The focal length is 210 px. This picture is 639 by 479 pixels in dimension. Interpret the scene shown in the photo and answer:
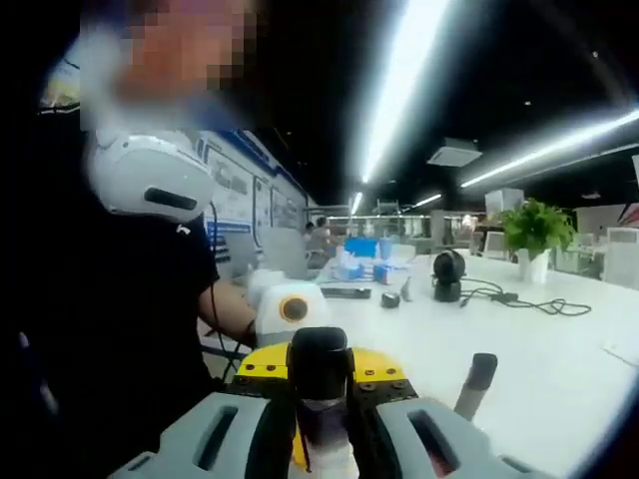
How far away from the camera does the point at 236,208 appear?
2.282 metres

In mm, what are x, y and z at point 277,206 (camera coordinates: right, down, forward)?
(-954, -723, 3696)

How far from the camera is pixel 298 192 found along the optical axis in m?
5.099

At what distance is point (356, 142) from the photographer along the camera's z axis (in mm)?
3316

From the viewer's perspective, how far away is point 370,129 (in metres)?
2.848

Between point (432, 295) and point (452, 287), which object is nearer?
point (452, 287)

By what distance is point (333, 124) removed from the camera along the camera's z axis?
2.803m

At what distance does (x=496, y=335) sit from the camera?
269 millimetres

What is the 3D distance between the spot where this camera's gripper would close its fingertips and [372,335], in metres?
0.258

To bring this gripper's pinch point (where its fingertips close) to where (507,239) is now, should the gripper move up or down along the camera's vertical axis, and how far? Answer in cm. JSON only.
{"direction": "up", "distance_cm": 8.1}

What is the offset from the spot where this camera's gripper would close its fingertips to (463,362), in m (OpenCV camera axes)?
(0.182, 0.114, 0.097)

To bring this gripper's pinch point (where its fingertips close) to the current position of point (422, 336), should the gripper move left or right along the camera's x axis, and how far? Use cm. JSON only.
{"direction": "right", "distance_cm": 15.6}

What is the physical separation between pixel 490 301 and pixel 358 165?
14.259 feet

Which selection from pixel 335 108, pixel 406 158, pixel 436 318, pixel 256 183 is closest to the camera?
pixel 436 318

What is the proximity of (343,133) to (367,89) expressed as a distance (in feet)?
3.744

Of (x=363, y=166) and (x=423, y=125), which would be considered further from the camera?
(x=363, y=166)

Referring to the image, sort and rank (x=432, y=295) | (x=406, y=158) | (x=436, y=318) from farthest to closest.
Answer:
1. (x=406, y=158)
2. (x=432, y=295)
3. (x=436, y=318)

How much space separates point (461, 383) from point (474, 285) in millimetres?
546

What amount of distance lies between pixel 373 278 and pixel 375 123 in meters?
2.719

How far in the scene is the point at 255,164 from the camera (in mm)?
2743

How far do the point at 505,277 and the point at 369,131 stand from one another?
299.8cm

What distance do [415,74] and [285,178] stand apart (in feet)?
10.485

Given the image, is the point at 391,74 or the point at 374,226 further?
the point at 374,226

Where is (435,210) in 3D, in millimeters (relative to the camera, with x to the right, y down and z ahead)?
(2711, -920, 4876)

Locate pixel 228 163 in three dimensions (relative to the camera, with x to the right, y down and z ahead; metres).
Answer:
(-1.129, -0.921, 2.023)

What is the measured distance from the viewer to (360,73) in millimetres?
1672

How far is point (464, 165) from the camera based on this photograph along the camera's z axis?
3.433m
